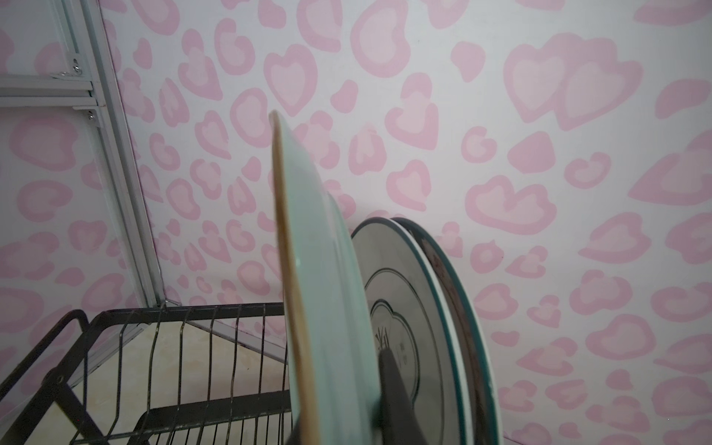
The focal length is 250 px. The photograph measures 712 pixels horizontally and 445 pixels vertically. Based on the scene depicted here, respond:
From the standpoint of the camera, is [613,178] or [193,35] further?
[193,35]

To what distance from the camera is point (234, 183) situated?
0.400m

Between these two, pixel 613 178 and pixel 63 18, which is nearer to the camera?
pixel 613 178

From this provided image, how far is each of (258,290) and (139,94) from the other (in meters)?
0.351

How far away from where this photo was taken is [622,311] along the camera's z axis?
0.316 meters

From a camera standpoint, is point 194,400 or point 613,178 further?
point 194,400

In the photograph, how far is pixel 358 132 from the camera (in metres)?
0.323

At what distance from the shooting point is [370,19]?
27.6cm

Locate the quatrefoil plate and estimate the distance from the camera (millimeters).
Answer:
(401, 308), 169 millimeters

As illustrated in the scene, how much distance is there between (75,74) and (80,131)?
77 millimetres

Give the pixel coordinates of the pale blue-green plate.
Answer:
[319, 277]

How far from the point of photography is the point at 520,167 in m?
0.290

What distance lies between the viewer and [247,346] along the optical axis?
50.0 centimetres

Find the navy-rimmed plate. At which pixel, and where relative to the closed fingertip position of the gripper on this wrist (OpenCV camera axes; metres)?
(454, 305), offset (0.046, -0.015, 0.021)

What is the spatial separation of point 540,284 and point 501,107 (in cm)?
22.3

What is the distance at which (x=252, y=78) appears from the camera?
0.330 m

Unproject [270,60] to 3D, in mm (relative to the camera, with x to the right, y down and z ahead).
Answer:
(-105, -194, 317)

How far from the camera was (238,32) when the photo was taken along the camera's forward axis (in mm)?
313

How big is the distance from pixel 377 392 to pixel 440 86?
29.8cm

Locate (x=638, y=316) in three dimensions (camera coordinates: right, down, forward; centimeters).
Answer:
(36.1, 10.9, 31.3)
